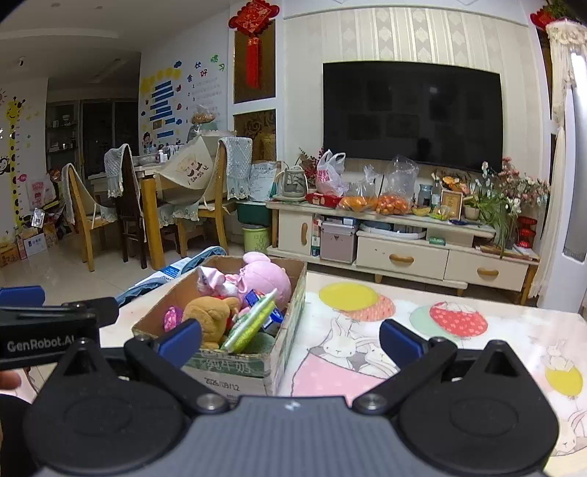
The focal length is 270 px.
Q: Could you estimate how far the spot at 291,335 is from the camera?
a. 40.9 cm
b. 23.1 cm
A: a
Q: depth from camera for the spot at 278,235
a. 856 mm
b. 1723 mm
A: b
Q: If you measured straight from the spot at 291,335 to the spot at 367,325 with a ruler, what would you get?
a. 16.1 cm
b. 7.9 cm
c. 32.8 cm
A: a
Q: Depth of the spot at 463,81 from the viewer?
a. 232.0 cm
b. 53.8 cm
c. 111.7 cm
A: c
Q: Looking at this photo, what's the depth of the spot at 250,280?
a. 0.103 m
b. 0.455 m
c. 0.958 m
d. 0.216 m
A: b
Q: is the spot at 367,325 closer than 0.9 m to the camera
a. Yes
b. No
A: a
